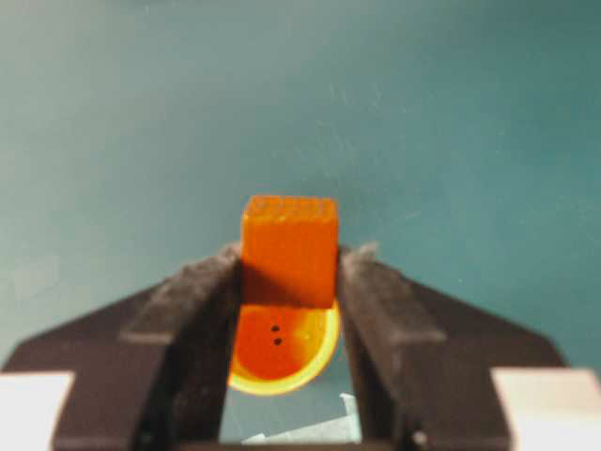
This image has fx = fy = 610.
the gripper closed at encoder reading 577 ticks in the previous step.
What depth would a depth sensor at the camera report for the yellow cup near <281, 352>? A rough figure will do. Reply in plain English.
In this image, the depth of the yellow cup near <281, 352> is roughly 26cm.
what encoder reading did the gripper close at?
it closed at 577 ticks.
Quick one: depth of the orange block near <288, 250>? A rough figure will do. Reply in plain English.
Looking through the camera, the orange block near <288, 250> is about 14cm away.
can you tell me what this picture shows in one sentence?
a dark gripper is holding an orange block over a teal surface, with a round yellow-rimmed container just below it.
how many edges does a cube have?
twelve edges
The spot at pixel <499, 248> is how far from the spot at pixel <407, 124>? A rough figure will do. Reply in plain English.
The vector from the spot at pixel <407, 124> to the spot at pixel <499, 248> has a length of 8cm.
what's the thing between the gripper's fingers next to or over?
a round yellow-rimmed container
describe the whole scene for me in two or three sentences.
two dark gripper fingers reach in from the bottom and pinch an orange block. behind it is a round container with a yellow rim and an orange inside, on a plain teal surface. there's a pale flat piece near the bottom edge, and the surface is mostly empty otherwise.
